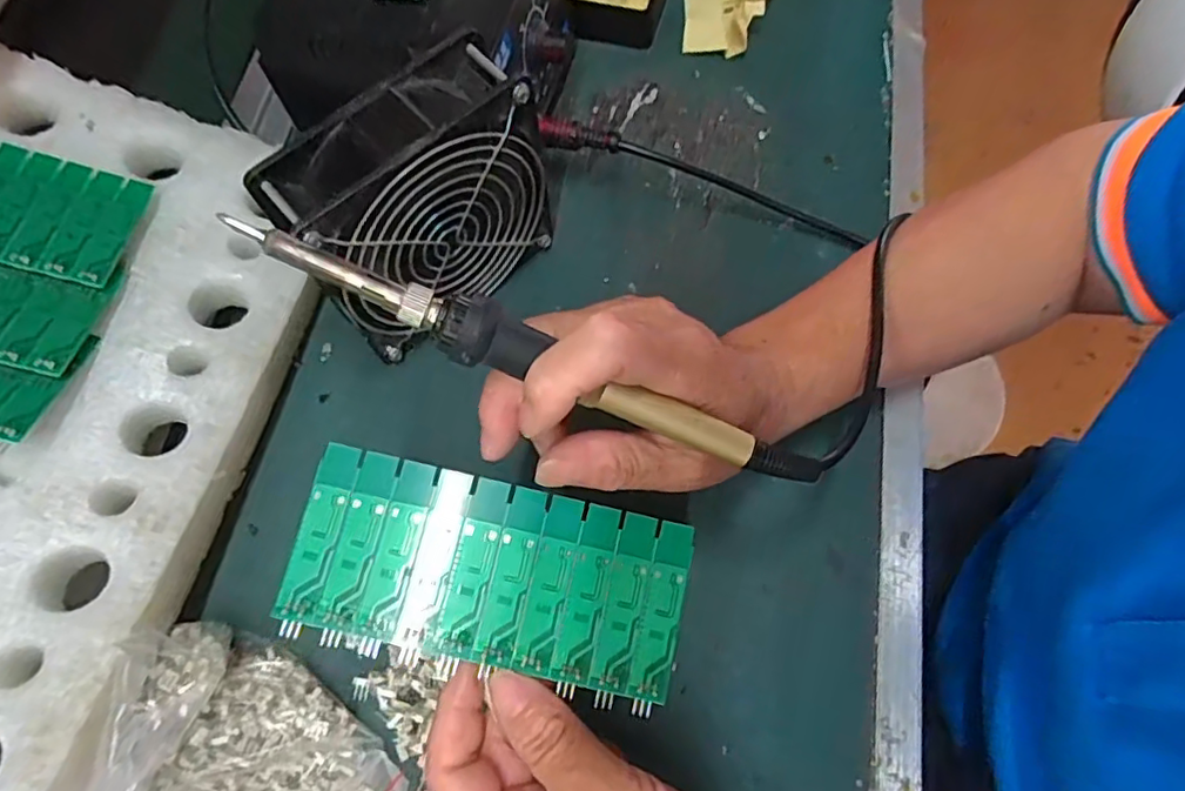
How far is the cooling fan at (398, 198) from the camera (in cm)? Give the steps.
Opposite edges: (302, 239), (523, 78)
Actual span ≈ 13.1 cm
Apparent span = √((523 - 302)² + (239 - 78)²) = 273 px
Focal length ≈ 670 px
Depth = focal length · actual span / apparent span = 670 · 13.1 / 273 = 32.2 cm
